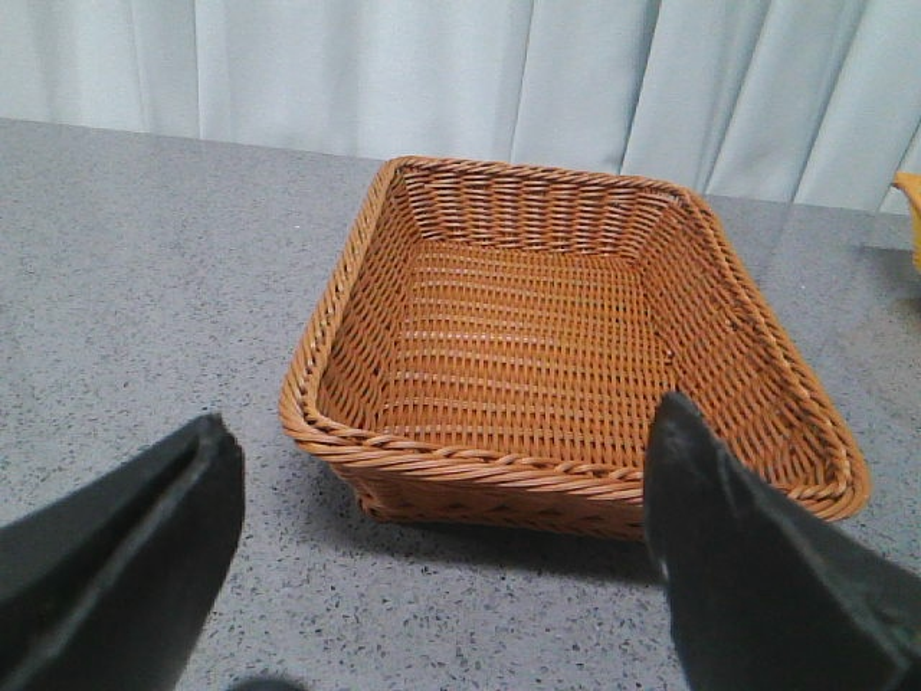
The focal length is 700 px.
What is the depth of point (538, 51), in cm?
66.7
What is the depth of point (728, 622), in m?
0.086
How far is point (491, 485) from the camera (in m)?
0.263
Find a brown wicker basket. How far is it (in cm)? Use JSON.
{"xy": [510, 315], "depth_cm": 46.5}
